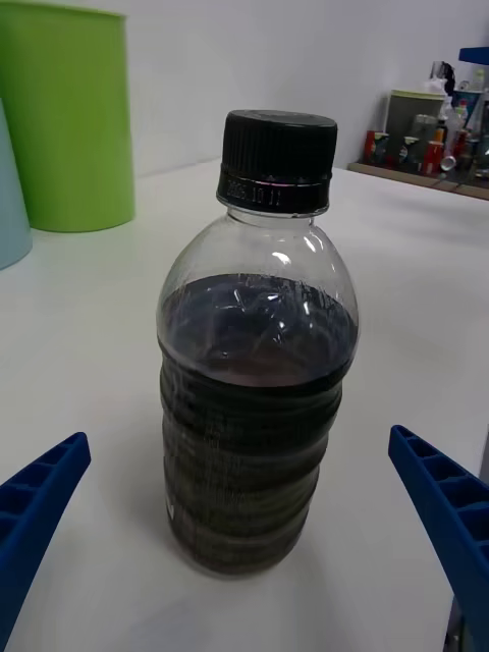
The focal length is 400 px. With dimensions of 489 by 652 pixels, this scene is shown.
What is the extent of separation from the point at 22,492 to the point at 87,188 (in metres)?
0.426

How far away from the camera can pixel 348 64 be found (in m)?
1.145

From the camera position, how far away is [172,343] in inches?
4.71

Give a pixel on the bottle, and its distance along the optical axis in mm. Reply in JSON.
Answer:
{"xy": [254, 346], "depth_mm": 111}

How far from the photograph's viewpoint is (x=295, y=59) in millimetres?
929

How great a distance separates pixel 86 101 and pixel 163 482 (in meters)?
0.400

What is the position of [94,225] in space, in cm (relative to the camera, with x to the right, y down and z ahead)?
(-18.4, -12.7, 49.3)

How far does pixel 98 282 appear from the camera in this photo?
1.287ft

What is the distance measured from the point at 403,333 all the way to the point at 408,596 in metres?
0.222

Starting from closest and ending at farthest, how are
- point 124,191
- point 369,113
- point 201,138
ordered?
point 124,191, point 201,138, point 369,113

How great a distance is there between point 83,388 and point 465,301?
374 mm

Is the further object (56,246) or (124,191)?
(124,191)

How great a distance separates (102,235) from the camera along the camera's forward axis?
0.488 m

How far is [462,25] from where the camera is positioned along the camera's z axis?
1862mm

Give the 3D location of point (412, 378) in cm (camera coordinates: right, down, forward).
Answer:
(12.9, 3.8, 30.4)

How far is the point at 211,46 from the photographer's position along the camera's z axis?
27.95 inches

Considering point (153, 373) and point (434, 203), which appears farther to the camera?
point (434, 203)

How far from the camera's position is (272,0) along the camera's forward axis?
0.790m
